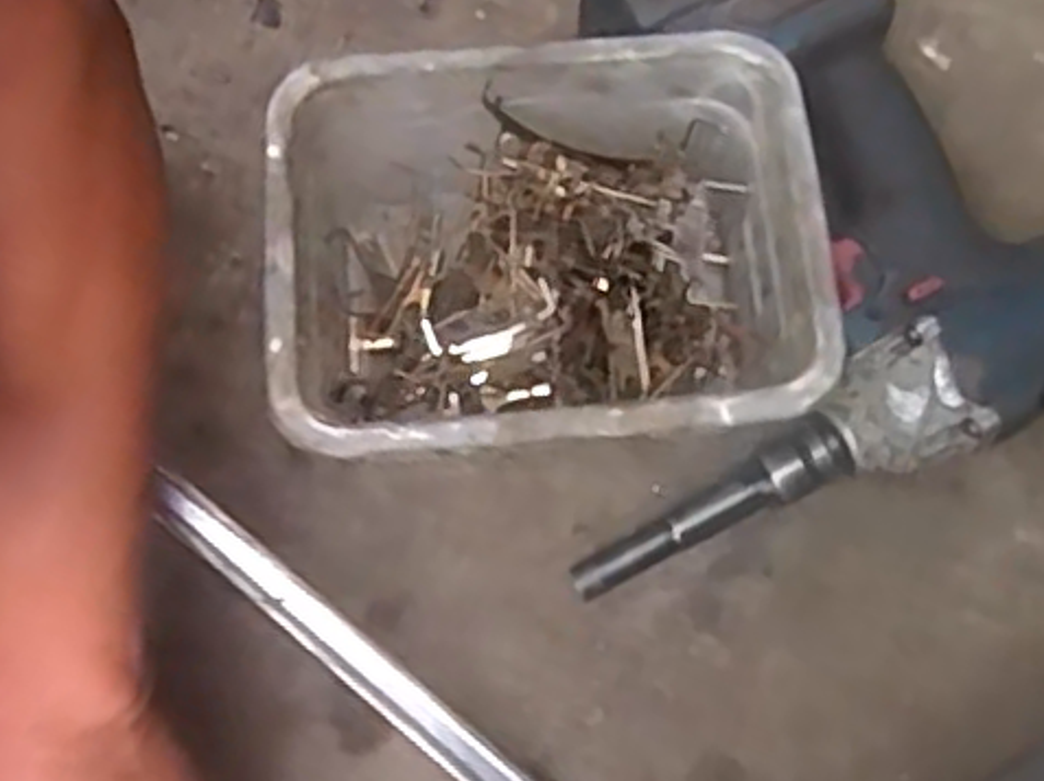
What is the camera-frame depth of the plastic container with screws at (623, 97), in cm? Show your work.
Edge pixels: (265, 243), (829, 243)
Real size parallel to the image plane ≈ 21.7 cm
Apparent size = 829 - 265 = 564 px
Focal length ≈ 1260 px
Distance from the camera = focal length * real size / apparent size = 1260 * 21.7 / 564 = 48.5 cm
